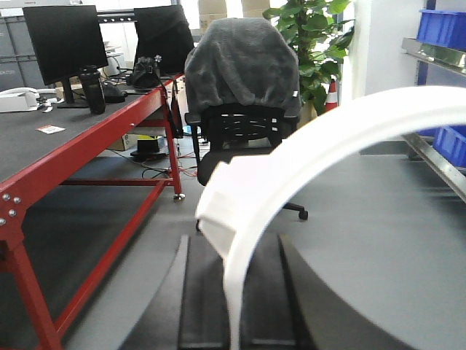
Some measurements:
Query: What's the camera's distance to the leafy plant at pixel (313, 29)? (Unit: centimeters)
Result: 261.6 cm
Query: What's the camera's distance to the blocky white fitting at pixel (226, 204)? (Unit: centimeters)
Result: 8.9 cm
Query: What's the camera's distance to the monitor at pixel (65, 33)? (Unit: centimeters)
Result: 160.1 cm
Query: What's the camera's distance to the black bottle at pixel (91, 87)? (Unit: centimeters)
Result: 153.3 cm
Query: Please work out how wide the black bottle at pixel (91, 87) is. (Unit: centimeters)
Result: 7.5 cm
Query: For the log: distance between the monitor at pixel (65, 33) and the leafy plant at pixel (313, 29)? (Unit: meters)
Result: 1.705 m
